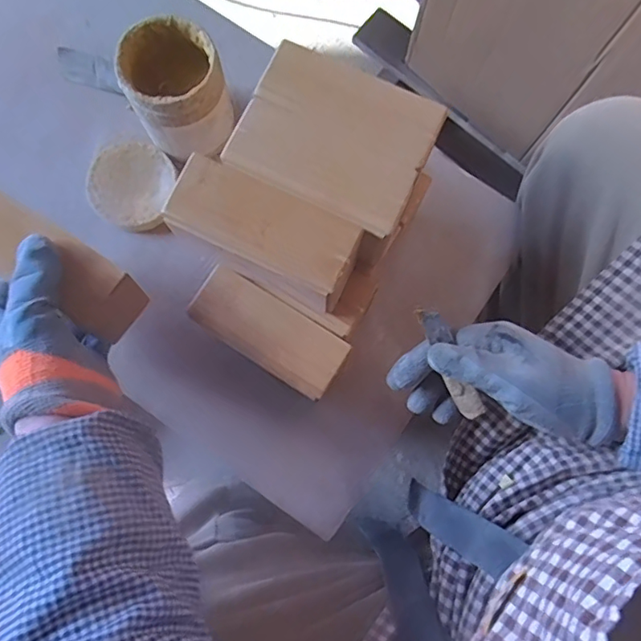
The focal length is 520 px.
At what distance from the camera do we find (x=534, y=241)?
18.94 inches

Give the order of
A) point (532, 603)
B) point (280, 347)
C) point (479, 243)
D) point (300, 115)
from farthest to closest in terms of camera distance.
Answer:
1. point (479, 243)
2. point (280, 347)
3. point (300, 115)
4. point (532, 603)

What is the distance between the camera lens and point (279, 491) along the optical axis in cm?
45.4

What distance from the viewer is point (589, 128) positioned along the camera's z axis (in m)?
0.428

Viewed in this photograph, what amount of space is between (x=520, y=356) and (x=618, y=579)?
7.26 inches

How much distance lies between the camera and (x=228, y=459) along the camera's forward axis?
0.459 m

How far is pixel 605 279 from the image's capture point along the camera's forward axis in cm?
41.3

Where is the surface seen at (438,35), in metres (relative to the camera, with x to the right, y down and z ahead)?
(0.161, -0.390, 0.716)

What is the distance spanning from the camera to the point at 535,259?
48.4 cm

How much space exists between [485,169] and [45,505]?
775mm

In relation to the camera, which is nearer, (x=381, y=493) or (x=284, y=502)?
(x=284, y=502)

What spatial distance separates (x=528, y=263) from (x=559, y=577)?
0.325 metres

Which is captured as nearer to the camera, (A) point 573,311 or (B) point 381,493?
(A) point 573,311

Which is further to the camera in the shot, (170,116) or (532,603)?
(170,116)

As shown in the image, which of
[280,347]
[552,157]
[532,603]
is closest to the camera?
[532,603]

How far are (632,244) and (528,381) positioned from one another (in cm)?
15.1

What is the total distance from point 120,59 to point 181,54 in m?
0.050

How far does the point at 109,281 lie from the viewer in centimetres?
36.8

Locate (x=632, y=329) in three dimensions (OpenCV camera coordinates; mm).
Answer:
(245, 7, 410)

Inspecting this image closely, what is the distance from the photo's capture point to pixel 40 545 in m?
0.261

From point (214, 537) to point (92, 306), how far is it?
9.88 inches

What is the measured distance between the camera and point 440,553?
16.05 inches

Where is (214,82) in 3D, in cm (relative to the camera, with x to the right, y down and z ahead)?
(-8.5, -19.1, 42.0)
